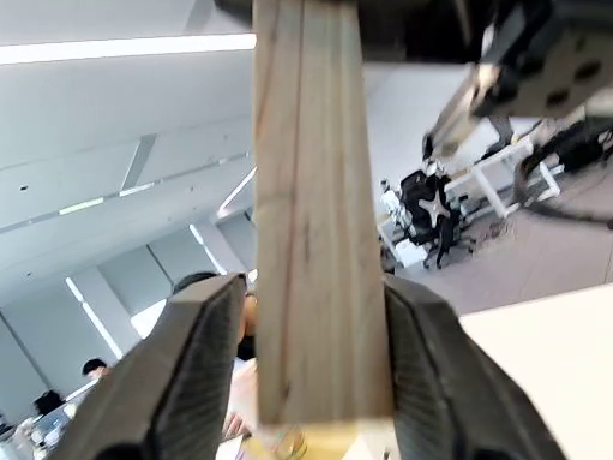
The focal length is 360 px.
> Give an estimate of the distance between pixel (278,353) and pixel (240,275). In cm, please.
2.4 cm
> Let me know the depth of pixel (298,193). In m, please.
0.099 m
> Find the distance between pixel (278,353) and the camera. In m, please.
0.083 m
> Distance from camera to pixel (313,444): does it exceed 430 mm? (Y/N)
Y
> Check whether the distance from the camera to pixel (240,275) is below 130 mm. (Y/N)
Y
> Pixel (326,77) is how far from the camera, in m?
0.107 m
